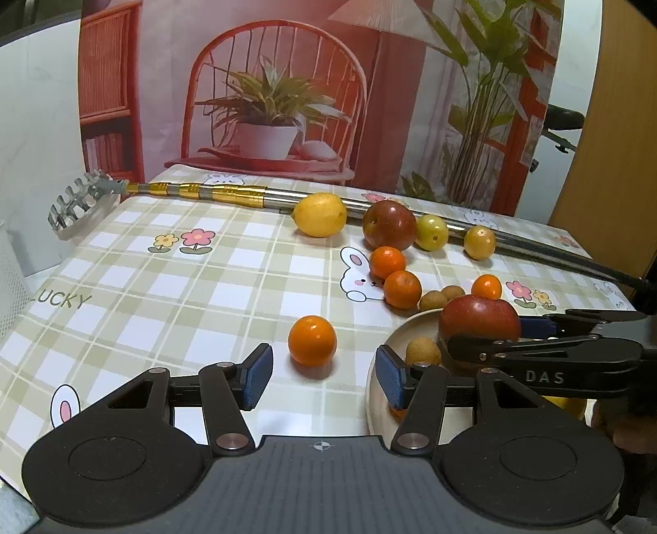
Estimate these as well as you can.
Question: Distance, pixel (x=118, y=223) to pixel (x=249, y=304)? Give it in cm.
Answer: 24.8 cm.

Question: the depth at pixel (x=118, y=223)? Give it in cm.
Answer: 34.6 cm.

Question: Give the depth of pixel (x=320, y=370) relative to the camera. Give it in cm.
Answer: 22.3 cm.

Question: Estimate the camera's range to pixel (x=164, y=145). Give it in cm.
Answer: 62.6 cm.

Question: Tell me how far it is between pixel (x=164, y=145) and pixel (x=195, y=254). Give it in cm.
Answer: 49.5 cm.

